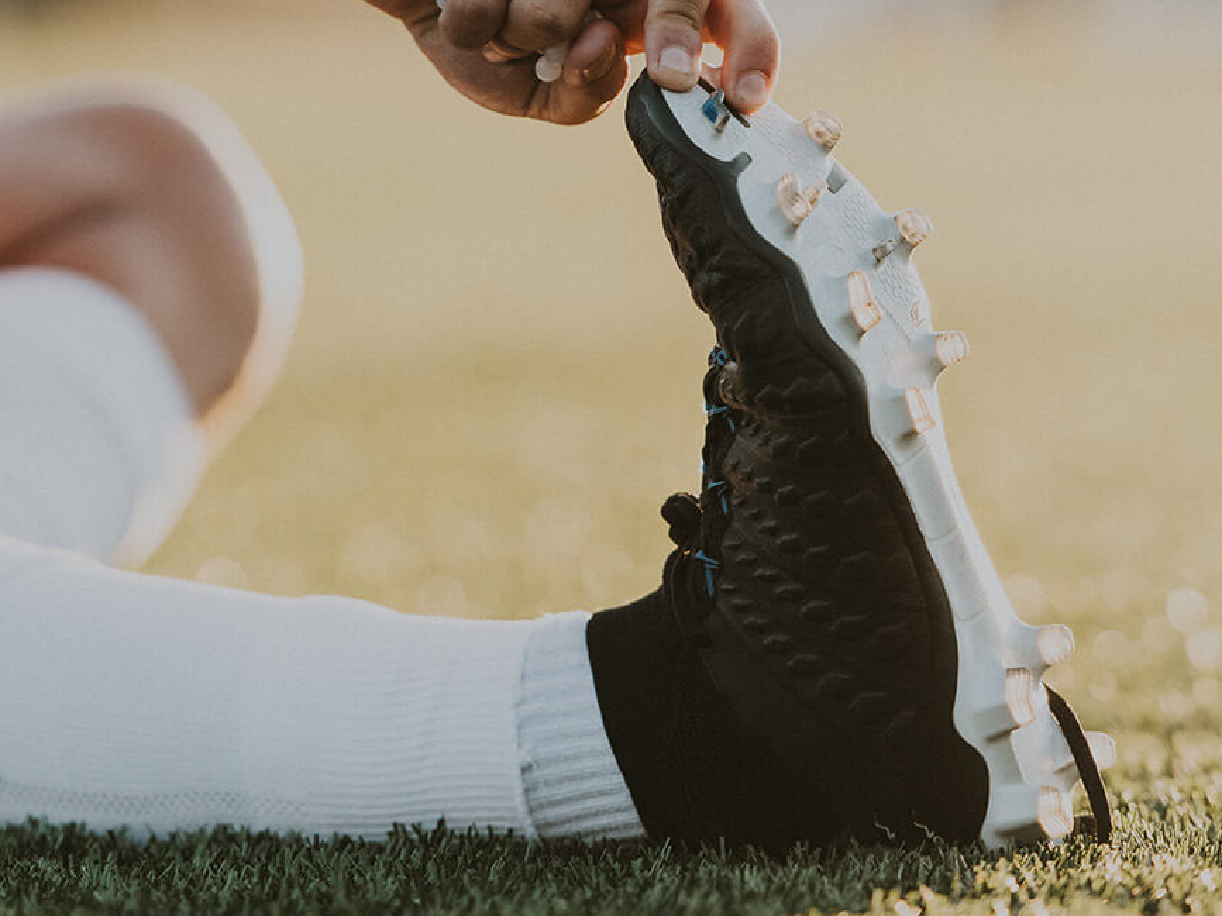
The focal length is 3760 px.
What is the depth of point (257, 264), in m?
1.92
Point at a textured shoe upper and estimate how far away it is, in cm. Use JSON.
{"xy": [806, 537], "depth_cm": 127.0}
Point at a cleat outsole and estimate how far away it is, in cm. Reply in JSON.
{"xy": [912, 446], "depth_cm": 126.1}
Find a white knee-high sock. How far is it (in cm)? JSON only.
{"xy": [189, 706], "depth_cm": 132.5}
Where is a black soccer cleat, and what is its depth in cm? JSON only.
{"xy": [826, 533], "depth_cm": 126.7}
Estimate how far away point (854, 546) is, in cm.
126.7
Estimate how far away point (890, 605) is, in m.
1.27
